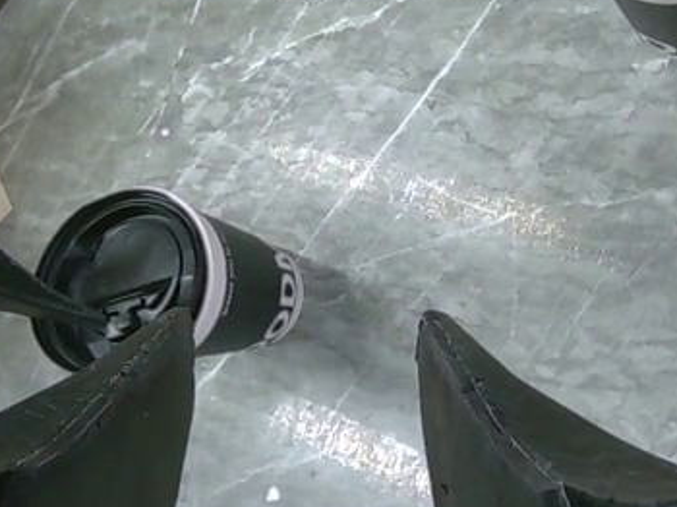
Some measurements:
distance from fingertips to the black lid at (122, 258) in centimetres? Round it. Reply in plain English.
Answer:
Estimated at 25 centimetres.
